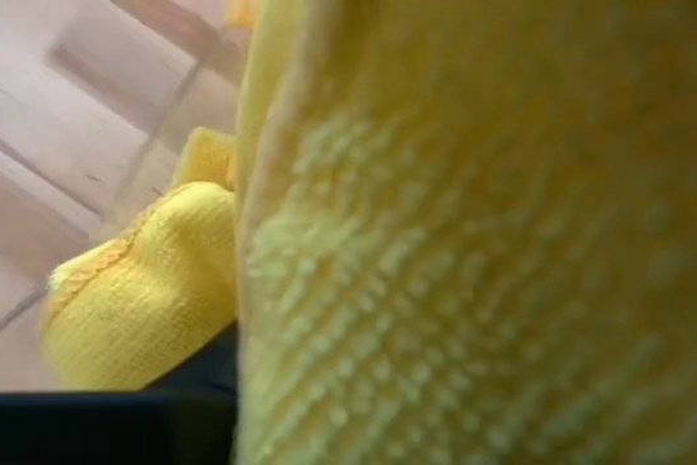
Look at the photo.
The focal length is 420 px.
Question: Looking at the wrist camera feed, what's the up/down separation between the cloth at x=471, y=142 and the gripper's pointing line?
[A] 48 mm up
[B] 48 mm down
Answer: [A] 48 mm up

